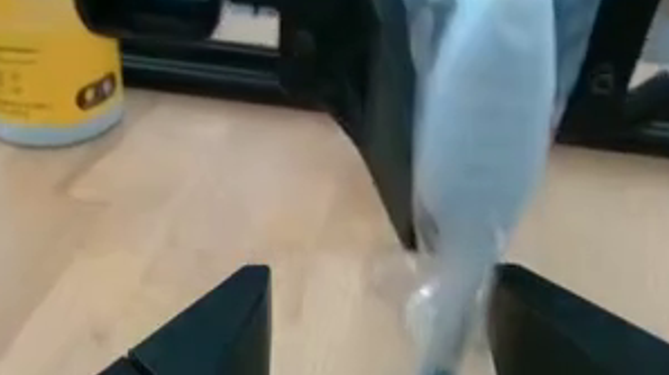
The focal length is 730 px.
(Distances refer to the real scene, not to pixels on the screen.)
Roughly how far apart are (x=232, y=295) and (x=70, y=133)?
1.526 feet

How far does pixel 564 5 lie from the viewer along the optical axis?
0.399ft

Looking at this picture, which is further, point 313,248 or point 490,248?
point 313,248

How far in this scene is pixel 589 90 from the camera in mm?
149

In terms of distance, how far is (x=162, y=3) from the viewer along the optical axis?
0.589ft

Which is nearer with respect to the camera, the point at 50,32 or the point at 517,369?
the point at 517,369

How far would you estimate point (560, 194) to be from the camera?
0.51m

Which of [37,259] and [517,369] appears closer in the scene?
[517,369]

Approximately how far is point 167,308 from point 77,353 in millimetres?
53

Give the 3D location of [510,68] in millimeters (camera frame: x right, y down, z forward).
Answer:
(21, -14, 88)

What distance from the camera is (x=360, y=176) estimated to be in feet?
1.70

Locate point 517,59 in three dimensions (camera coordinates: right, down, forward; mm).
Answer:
(22, -15, 88)

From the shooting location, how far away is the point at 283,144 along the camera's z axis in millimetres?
547

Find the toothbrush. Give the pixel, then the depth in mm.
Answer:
[468,135], 91 mm

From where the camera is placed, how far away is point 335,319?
1.323ft

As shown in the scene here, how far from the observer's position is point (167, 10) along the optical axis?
7.08 inches

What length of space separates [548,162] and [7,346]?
38.4cm

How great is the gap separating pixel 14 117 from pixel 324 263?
9.88 inches
